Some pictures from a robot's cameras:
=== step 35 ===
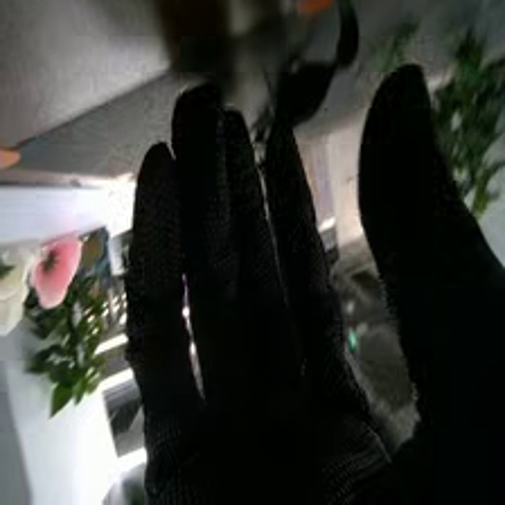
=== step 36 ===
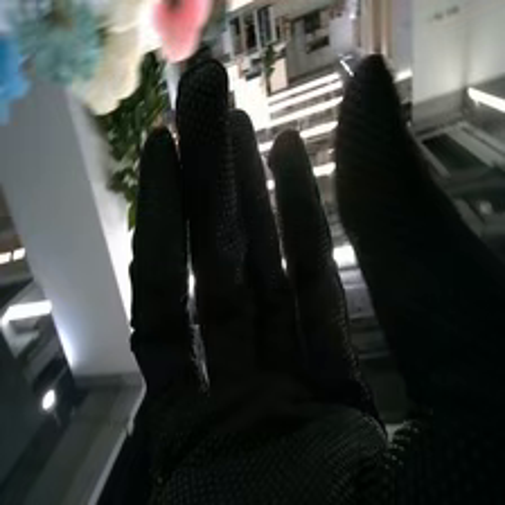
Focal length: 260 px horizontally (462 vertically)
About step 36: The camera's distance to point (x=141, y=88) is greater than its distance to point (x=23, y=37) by 217.0 cm.
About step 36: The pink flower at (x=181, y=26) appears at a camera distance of 19.3 cm.
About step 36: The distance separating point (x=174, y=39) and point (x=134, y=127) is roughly 244.1 cm.
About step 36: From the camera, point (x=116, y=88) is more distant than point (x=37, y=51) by 7.5 cm.
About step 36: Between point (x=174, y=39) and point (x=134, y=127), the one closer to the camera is point (x=174, y=39).
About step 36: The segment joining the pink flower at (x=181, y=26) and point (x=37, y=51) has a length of 8.9 cm.
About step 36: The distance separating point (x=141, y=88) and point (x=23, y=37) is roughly 247.2 cm.
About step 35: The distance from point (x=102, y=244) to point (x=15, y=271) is 11.5 cm.
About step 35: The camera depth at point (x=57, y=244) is 26.5 cm.
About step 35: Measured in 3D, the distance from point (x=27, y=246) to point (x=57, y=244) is 5.5 cm.
